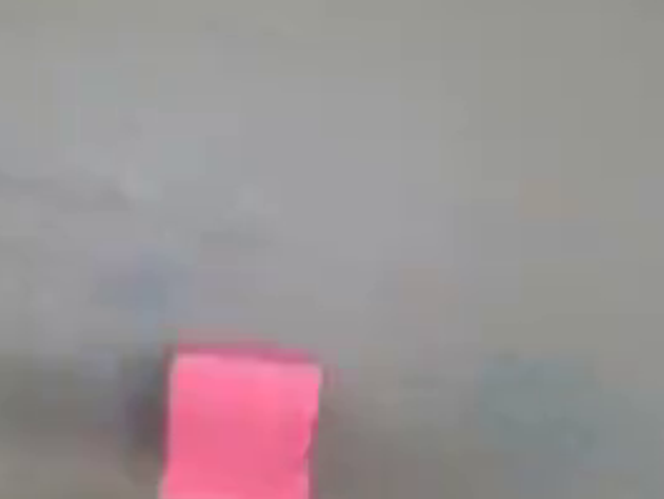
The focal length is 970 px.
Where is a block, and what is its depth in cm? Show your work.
Position in the image: (244, 404)
Edge pixels: (167, 423), (311, 437)
Size in pixels = sqrt((311 - 167)^2 + (437 - 423)^2) = 145 px
Physical size: about 5.8 cm
Distance = focal length * physical size / size in pixels = 970 * 5.8 / 145 = 38.8 cm
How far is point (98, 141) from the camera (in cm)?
49.6
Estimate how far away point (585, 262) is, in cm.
51.0
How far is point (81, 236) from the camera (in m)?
0.500
